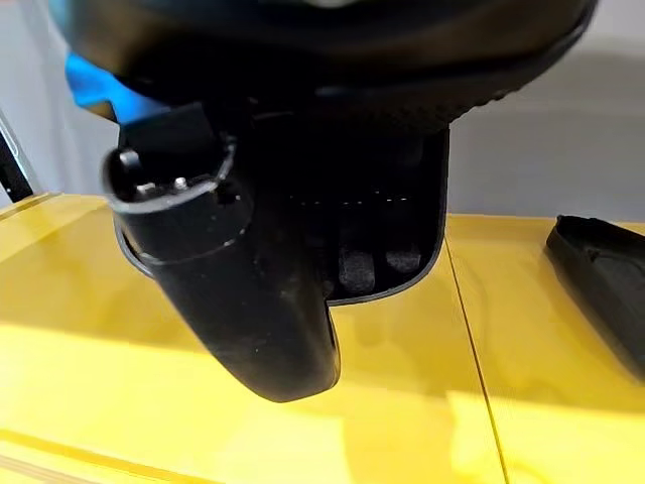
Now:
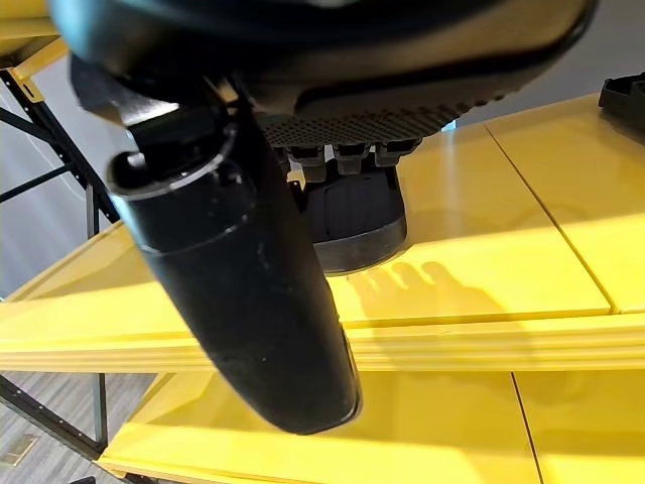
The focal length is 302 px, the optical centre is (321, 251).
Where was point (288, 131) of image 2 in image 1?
on the gripper
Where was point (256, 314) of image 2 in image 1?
on the gripper
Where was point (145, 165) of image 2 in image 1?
on the gripper
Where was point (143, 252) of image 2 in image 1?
on the gripper
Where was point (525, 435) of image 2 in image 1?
out of view
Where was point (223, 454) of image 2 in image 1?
out of view
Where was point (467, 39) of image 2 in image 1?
on the gripper
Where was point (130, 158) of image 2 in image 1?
on the gripper
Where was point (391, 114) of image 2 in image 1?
on the gripper
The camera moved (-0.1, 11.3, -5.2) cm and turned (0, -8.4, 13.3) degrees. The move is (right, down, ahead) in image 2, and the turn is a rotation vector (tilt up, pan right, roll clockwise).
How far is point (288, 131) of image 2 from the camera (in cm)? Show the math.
In image 1: it moves with the camera, so can't triangulate
Depth by eye ~ 7.5 cm
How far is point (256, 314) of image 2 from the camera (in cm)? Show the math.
In image 1: it moves with the camera, so can't triangulate
Depth by eye ~ 6.2 cm
